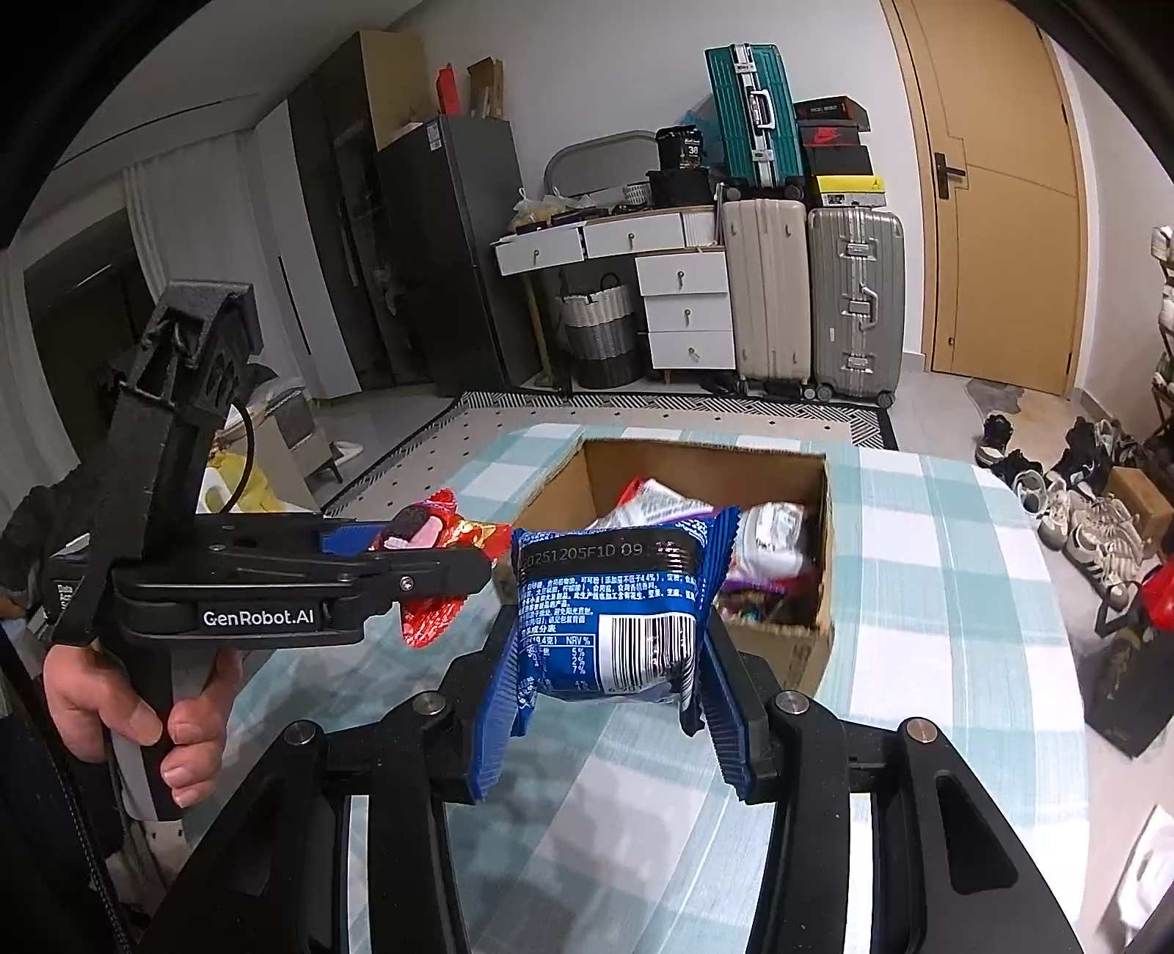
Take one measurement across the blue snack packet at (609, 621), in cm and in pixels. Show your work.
Actual span ≈ 4.4 cm
Endpoints: (517, 621), (706, 621)
Span in the image = 706 - 517 = 189 px
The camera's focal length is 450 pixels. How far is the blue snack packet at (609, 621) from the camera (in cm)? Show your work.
Distance = focal length × actual span / span in the image = 450 × 4.4 / 189 = 10.5 cm
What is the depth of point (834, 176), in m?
1.116
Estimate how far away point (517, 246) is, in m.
1.611
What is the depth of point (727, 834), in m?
0.191
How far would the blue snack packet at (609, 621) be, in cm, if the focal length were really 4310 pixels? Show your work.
Distance = focal length × actual span / span in the image = 4310 × 4.4 / 189 = 100.3 cm
